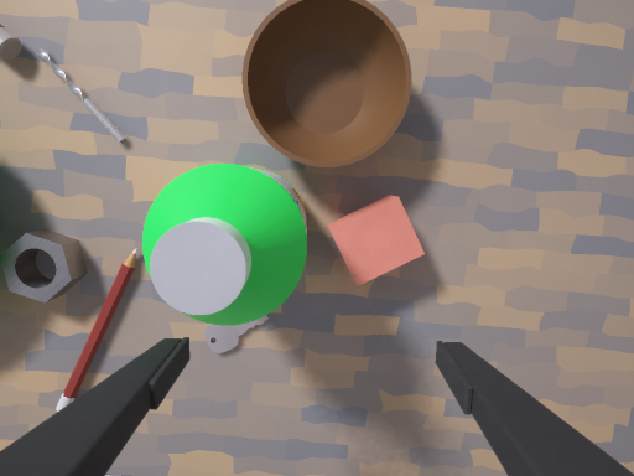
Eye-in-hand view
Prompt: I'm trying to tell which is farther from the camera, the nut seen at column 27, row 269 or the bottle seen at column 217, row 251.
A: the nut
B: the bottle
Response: A: the nut

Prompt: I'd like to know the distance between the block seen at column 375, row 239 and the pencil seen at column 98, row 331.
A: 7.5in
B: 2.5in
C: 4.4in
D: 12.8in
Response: A: 7.5in

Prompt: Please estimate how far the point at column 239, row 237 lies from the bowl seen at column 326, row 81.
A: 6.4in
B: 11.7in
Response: A: 6.4in

